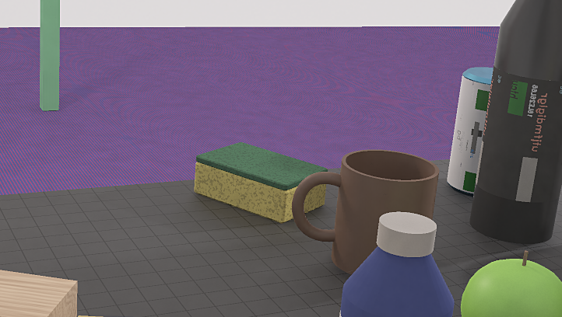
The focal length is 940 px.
Query: please estimate depth for the sponge near 256,180
(in centimeters) Use a full sentence.
Result: The sponge near 256,180 appears at a camera distance of 84.1 centimetres.
Query: Camera-to-bottle near 398,288 range? (in centimeters) Use a full sentence.
Result: The bottle near 398,288 has a depth from the camera of 47.9 centimetres.
Query: Say which is nearer to the lens: point 559,137 or point 443,184. Use a full sentence.
Result: Of the two, point 559,137 and point 443,184, the one nearest the camera is point 559,137.
Query: Okay, point 434,217 versus the mug near 368,200: which one's closer to the camera? Use a full sentence.
Result: In this photo, of point 434,217 and the mug near 368,200, the one closer to the camera is the mug near 368,200.
Query: Point 487,75 and point 391,230: which of them is farther from the lens? Use a full sentence.
Result: Of the two, point 487,75 and point 391,230, the farther is point 487,75.
Query: Estimate how far the sponge near 256,180 lies from the mug near 368,200 in the physical scene. (in centimeters) Use a full sentence.
Result: distance from the mug near 368,200 to the sponge near 256,180 is roughly 14.9 centimetres
